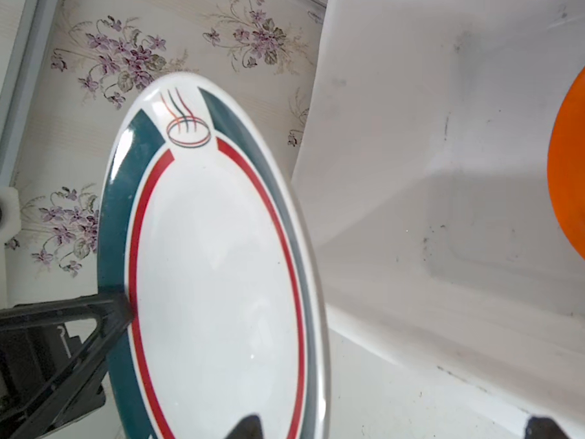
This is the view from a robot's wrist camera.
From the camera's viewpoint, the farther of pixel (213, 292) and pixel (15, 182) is pixel (15, 182).
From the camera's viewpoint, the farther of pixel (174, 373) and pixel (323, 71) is pixel (323, 71).
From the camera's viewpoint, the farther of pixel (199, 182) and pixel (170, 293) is pixel (170, 293).
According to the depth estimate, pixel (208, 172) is 7.7 inches from the camera.
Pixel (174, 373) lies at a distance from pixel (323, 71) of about 10.4 inches.
